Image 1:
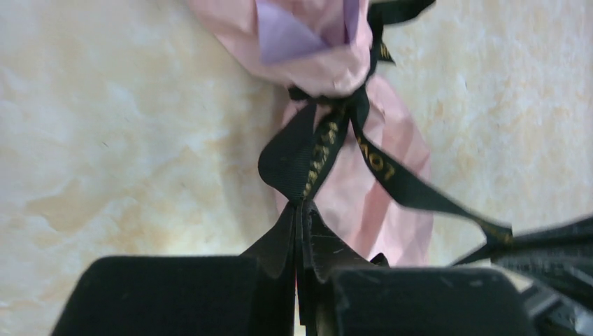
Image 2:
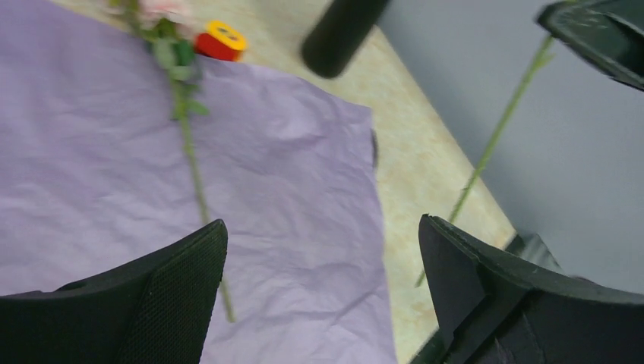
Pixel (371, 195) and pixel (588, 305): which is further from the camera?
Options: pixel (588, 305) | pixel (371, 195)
pixel (371, 195)
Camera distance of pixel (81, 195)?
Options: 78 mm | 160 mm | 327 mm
327 mm
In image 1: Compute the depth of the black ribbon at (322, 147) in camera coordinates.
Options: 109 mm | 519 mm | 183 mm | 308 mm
183 mm
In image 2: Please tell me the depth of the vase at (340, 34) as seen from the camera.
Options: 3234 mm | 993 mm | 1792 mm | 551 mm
551 mm
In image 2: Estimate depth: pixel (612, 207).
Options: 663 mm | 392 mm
663 mm
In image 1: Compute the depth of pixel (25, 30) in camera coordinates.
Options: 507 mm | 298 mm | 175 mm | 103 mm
175 mm
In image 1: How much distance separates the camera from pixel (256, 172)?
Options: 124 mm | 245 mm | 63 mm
245 mm
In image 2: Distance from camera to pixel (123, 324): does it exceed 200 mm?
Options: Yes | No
No
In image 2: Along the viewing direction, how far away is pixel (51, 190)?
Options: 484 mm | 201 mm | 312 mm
312 mm
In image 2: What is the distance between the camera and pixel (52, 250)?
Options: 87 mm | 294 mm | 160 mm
294 mm
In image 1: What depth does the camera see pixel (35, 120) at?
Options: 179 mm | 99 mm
179 mm
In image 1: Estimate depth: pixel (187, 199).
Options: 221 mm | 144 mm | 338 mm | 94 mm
221 mm
